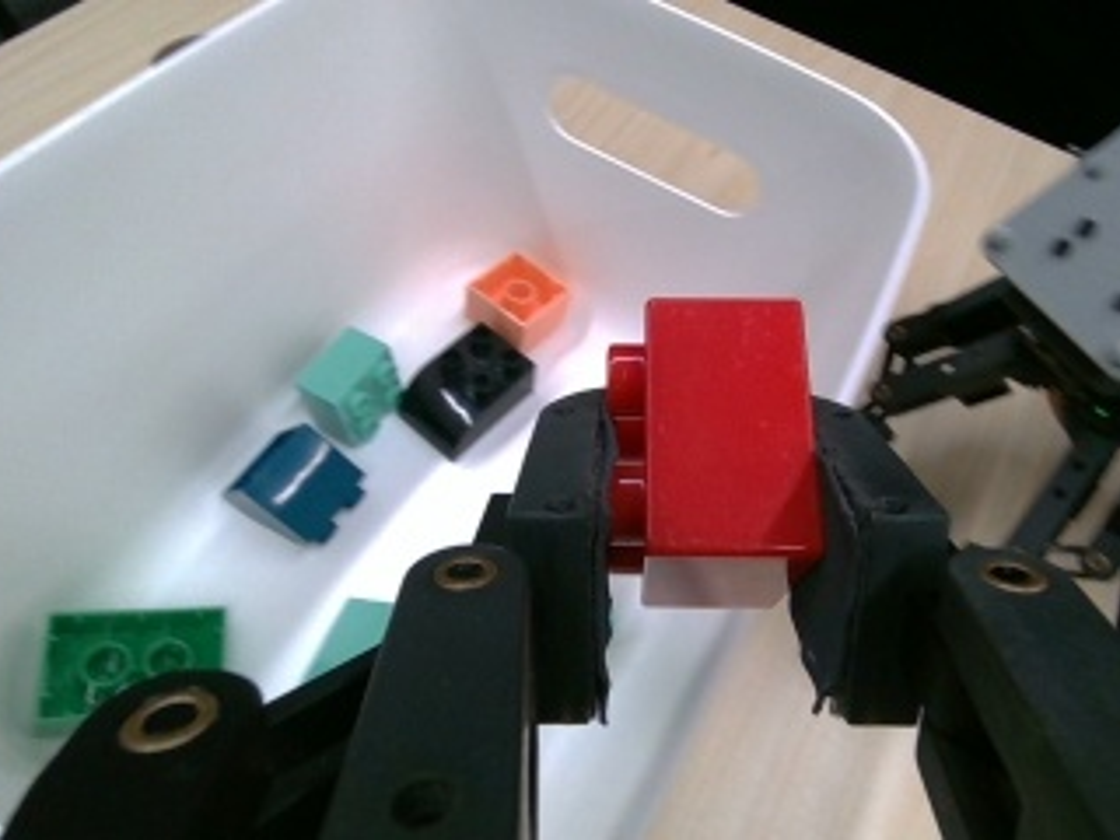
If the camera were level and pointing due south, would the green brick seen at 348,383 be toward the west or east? east
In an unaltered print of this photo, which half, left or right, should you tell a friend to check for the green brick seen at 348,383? left
